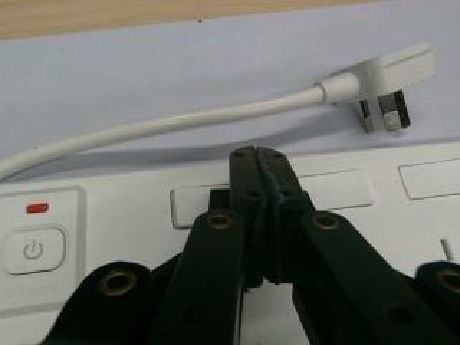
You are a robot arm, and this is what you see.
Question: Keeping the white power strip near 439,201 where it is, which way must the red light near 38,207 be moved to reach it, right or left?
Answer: right

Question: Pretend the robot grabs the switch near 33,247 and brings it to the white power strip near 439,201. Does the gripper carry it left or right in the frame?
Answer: right

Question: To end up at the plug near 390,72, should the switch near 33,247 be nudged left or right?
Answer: right

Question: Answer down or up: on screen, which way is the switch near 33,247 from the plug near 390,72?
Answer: down

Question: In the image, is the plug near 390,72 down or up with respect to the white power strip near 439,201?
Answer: up

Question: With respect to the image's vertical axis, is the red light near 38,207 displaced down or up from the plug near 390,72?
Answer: down

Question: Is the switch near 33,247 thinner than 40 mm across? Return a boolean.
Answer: true

